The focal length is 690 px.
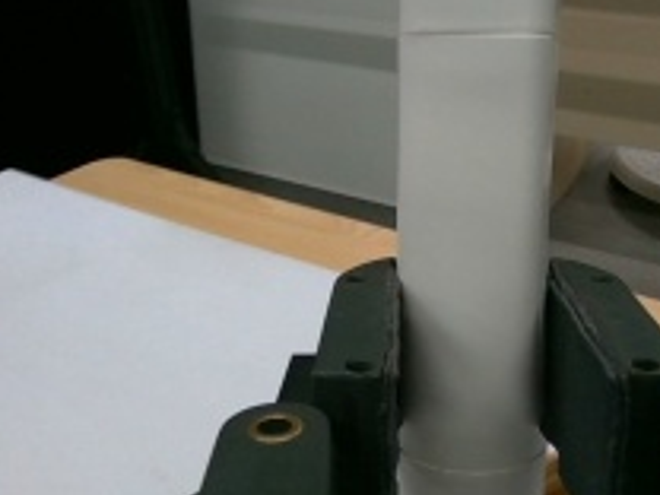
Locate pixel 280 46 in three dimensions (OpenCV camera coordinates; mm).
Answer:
(-107, -463, 1630)

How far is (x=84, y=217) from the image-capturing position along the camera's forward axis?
0.54 metres

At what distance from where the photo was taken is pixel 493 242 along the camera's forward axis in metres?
0.09

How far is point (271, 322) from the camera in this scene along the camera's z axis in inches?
15.66

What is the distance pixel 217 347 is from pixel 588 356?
320mm

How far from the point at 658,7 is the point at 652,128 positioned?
22.0cm

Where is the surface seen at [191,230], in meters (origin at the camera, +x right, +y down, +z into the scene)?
(-0.095, -0.012, 0.504)

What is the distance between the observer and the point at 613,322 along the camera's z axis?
0.264 feet

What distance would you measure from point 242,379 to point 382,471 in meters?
0.29

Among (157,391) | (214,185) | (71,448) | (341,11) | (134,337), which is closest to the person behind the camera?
(71,448)

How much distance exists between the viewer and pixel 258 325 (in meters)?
0.40

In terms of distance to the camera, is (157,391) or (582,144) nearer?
(157,391)

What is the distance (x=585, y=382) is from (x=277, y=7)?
1.61 m

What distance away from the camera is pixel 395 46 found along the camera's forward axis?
146.5 cm

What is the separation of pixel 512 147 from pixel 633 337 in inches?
1.10

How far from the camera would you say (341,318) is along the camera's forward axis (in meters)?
0.09

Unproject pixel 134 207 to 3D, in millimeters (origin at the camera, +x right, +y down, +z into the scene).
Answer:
(-155, -31, 583)

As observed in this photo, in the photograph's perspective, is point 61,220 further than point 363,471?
Yes

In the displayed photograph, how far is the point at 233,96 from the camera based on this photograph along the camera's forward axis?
177.9 cm

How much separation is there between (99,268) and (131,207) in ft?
0.41

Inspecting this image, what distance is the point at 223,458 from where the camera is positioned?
65mm

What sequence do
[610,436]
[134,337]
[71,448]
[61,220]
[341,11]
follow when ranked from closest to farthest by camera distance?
[610,436] → [71,448] → [134,337] → [61,220] → [341,11]

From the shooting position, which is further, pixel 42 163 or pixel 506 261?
pixel 42 163
